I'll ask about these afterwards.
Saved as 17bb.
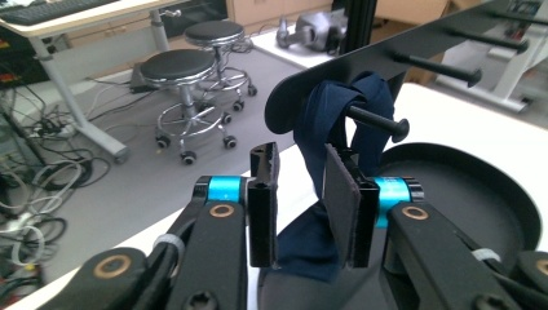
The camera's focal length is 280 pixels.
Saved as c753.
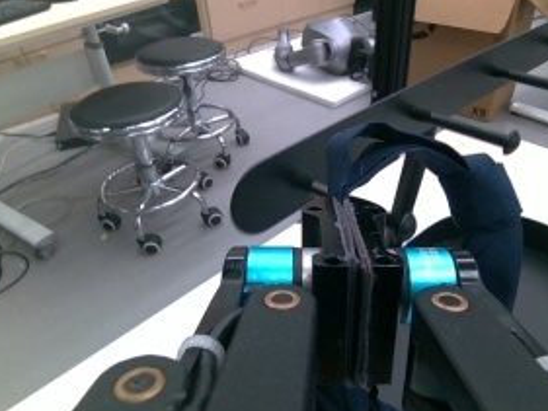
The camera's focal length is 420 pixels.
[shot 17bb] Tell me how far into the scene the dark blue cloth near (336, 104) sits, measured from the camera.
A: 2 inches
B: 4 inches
B: 4 inches
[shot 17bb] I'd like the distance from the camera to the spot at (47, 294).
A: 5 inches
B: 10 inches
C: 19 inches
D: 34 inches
B: 10 inches
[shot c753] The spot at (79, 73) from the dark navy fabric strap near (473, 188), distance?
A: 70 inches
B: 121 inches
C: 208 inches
A: 70 inches
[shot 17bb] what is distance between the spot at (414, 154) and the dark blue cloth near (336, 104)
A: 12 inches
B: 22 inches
A: 12 inches
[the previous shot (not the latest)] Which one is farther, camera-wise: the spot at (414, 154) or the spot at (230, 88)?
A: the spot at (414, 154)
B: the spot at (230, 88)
B: the spot at (230, 88)
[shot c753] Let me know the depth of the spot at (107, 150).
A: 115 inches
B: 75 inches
B: 75 inches
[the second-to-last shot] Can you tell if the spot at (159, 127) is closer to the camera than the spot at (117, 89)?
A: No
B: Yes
B: Yes
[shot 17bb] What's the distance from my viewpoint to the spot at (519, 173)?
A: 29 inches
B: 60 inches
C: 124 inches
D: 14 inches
D: 14 inches
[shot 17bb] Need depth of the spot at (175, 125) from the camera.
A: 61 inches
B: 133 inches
A: 61 inches
